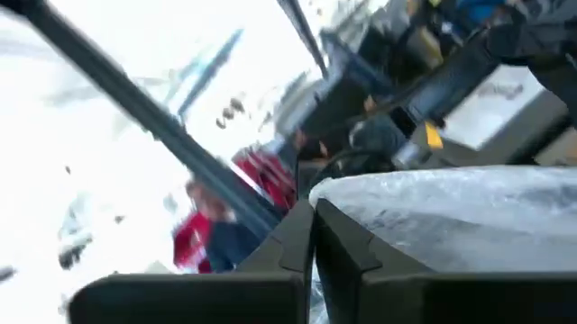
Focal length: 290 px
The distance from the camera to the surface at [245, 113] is 3.12 m.
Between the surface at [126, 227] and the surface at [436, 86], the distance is 3.25 m.
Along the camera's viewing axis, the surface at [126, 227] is 2.95 m out.
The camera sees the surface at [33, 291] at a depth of 2.63 m.
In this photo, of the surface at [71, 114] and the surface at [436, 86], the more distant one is the surface at [71, 114].
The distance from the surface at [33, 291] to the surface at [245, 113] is 2.56 m.
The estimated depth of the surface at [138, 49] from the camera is 2.20 m.
